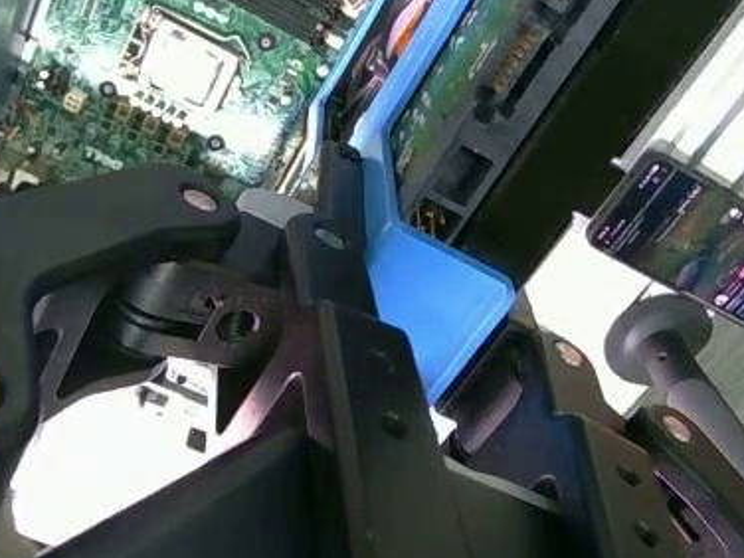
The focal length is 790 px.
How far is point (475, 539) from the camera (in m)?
0.083
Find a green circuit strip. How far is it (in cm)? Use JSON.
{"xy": [479, 54], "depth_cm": 12.8}
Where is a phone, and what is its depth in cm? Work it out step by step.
Location: (669, 222)
Edges: (679, 291), (733, 193)
Size in the image = sqrt((733 - 679)^2 + (291 - 193)^2) = 112 px
Actual size: about 8.0 cm
Depth = focal length * actual size / size in the image = 790 * 8.0 / 112 = 56.4 cm
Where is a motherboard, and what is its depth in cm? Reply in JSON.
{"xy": [188, 32], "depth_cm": 47.2}
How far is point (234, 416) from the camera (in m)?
0.106
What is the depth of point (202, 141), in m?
0.511
